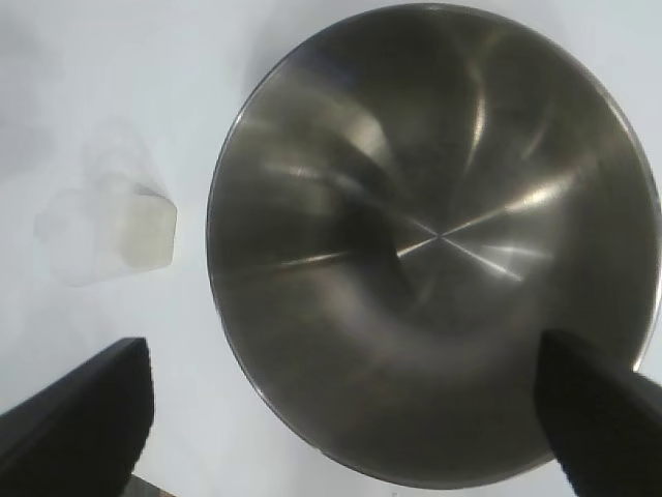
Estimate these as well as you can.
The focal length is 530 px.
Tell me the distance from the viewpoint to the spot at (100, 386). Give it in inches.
3.9 inches
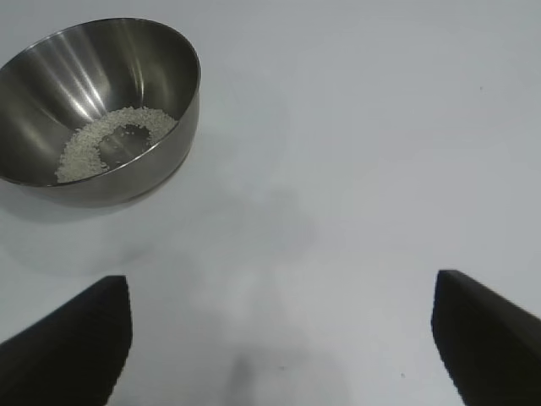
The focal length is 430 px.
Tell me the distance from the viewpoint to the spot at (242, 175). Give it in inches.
17.0 inches
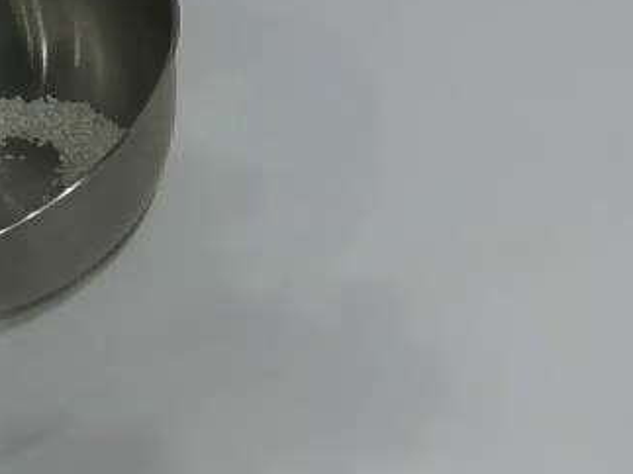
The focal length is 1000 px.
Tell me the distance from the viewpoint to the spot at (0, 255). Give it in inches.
13.5 inches
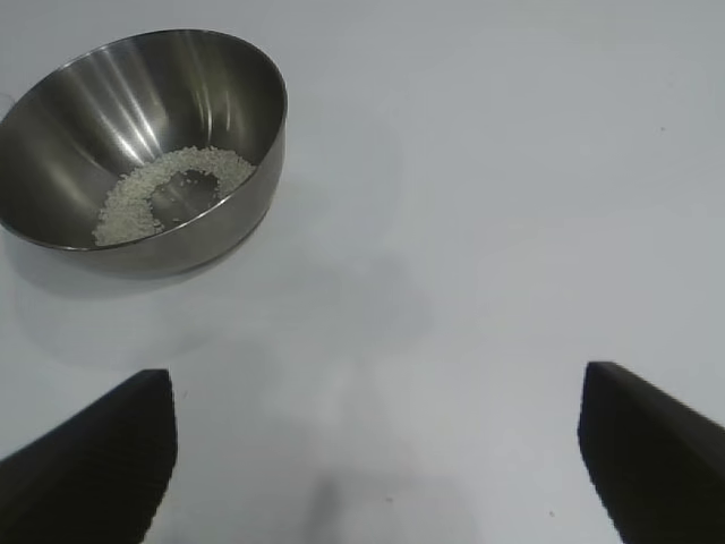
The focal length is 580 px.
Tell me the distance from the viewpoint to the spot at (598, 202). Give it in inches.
17.5 inches
